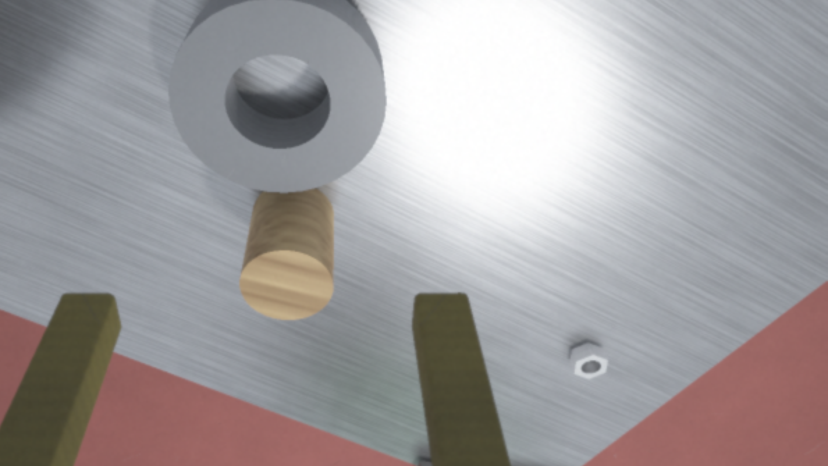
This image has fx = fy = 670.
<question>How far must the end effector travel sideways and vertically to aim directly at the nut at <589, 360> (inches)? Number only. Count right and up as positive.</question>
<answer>(5, -6)</answer>
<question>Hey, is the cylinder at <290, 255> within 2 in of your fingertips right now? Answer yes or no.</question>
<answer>No</answer>
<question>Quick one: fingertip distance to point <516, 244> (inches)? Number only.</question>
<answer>6</answer>
